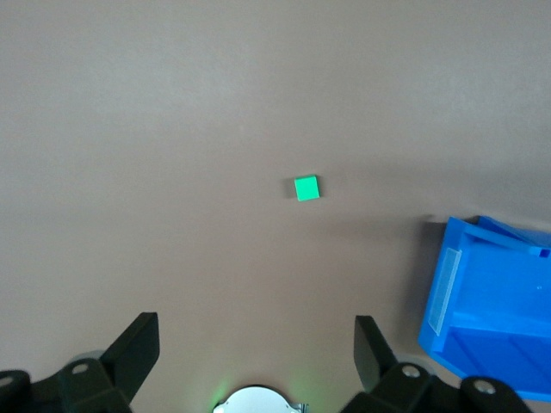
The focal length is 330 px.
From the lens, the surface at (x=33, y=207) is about 24 inches away.
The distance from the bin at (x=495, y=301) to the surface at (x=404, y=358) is 8 inches.
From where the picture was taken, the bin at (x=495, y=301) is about 24 inches away.
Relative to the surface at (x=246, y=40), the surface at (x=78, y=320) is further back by 6 inches.
